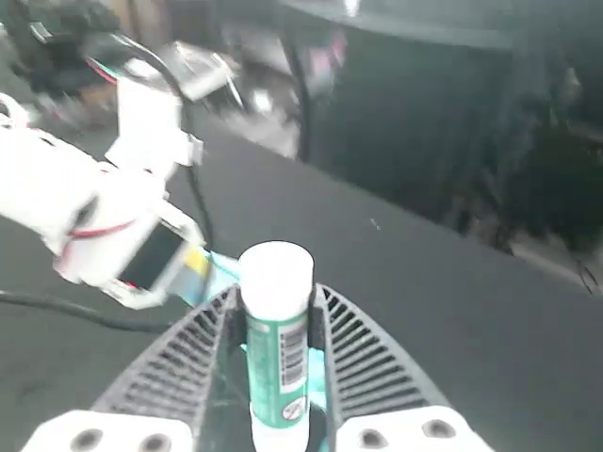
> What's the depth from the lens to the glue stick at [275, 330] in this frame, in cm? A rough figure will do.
12 centimeters
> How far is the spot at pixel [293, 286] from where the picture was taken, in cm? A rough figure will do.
12 centimeters
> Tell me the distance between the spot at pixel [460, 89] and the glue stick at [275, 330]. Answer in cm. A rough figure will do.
63 centimeters
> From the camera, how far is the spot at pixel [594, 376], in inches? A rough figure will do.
15 inches
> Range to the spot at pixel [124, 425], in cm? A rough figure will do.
7 centimeters
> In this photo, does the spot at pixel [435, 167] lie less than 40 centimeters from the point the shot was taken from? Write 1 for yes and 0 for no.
0
